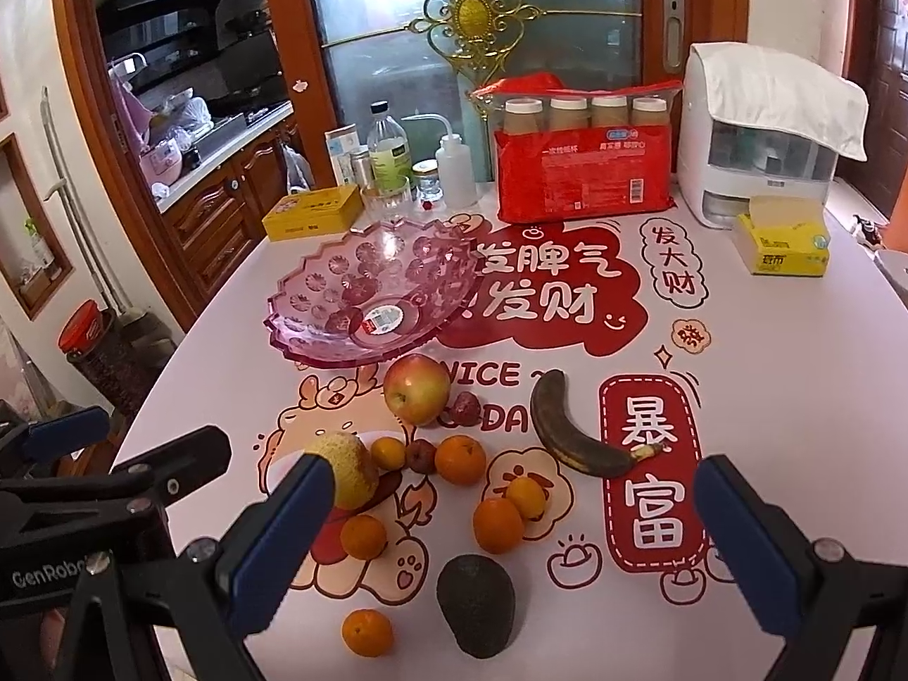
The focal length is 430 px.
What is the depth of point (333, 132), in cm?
74.4
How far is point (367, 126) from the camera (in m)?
0.78
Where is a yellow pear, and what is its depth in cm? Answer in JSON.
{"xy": [352, 471], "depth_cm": 32.4}
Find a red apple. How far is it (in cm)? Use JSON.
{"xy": [416, 390], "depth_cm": 39.1}
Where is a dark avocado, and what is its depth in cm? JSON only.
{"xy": [478, 605], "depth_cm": 25.5}
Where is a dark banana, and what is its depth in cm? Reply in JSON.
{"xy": [554, 426], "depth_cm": 38.1}
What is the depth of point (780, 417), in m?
0.39
